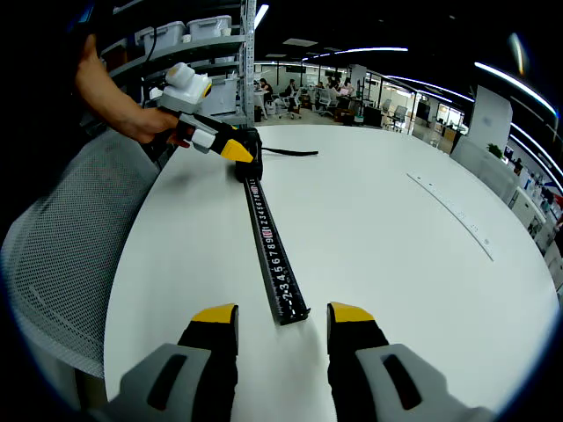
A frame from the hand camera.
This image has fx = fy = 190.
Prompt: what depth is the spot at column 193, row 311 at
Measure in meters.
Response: 0.142

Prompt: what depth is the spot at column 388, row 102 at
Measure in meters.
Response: 4.263

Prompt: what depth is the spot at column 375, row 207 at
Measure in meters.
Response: 0.269

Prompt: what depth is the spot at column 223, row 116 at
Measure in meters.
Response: 1.047

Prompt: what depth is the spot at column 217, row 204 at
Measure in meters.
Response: 0.266

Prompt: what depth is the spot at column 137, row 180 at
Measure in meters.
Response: 0.302

